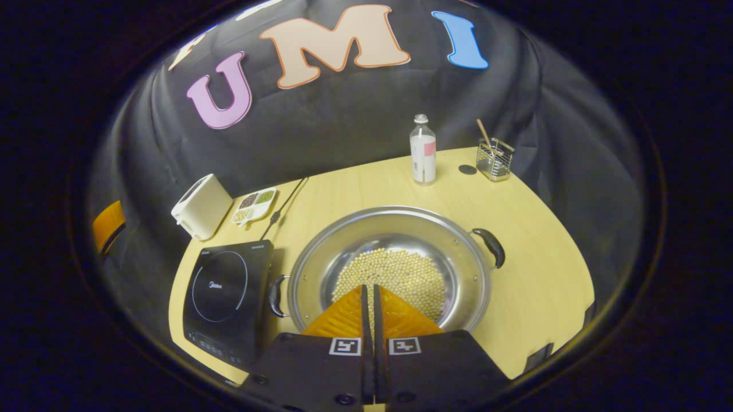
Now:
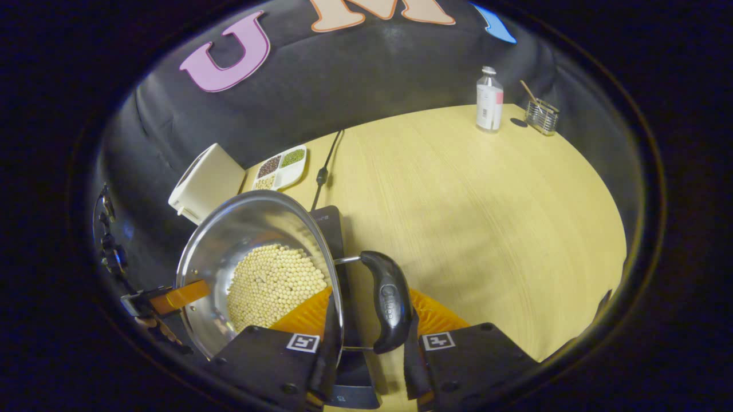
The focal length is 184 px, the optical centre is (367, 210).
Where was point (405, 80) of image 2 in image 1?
[357, 135]
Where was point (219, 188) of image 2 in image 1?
[211, 210]
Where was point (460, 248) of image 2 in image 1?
[343, 283]
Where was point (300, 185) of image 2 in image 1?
[264, 220]
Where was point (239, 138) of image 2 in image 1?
[230, 173]
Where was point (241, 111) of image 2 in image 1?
[231, 153]
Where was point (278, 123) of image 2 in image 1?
[258, 166]
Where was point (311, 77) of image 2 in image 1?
[280, 132]
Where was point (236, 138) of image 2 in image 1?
[228, 173]
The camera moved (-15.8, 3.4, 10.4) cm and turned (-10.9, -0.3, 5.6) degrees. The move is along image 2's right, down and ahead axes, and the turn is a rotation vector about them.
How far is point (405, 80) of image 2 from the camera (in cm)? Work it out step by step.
In image 1: (357, 135)
Lens distortion: too large to triangulate
Estimated depth ≈ 35.9 cm
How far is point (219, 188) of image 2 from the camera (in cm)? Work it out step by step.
In image 1: (211, 210)
Lens distortion: too large to triangulate
Estimated depth ≈ 34.6 cm
